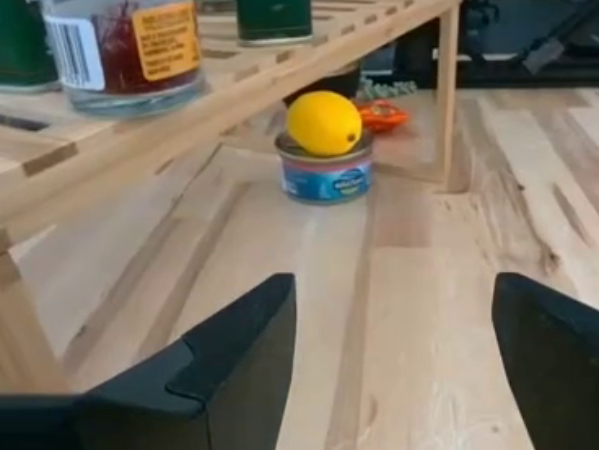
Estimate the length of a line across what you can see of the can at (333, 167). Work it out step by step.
True size ≈ 7.2 cm
Edges: (283, 169), (369, 166)
Apparent size = √((369 - 283)² + (169 - 166)²) = 86 px
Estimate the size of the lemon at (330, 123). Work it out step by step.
True size ≈ 6.0 cm
Edges: (287, 123), (360, 123)
Apparent size = 360 - 287 = 73 px
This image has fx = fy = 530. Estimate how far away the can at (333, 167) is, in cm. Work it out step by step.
Depth = focal length × true size / apparent size = 530 × 7.2 / 86 = 44.4 cm
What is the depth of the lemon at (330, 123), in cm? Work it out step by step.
Depth = focal length × true size / apparent size = 530 × 6.0 / 73 = 43.6 cm
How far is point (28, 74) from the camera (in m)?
0.17
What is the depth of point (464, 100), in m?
0.66
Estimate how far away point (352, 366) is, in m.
0.29
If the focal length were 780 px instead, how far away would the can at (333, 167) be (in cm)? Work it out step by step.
Depth = focal length × true size / apparent size = 780 × 7.2 / 86 = 65.3 cm
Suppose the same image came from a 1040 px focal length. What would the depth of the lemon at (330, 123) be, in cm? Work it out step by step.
Depth = focal length × true size / apparent size = 1040 × 6.0 / 73 = 85.5 cm
